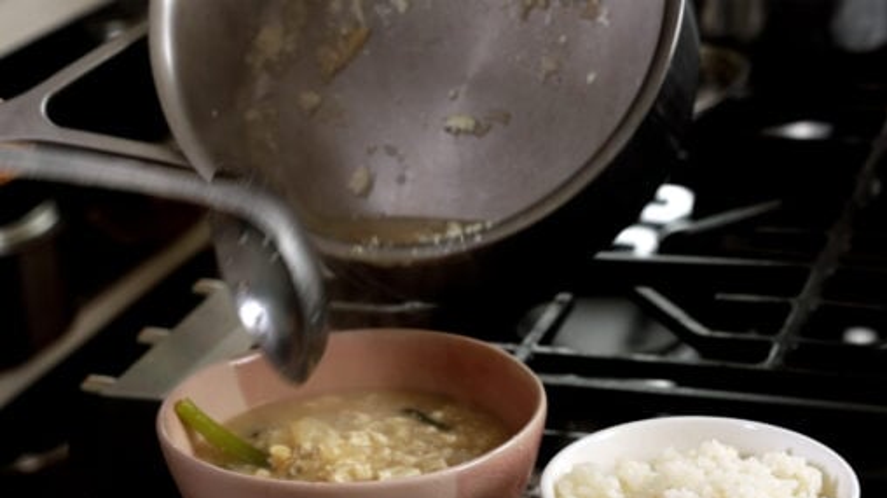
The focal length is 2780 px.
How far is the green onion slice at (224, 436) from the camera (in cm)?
118.3
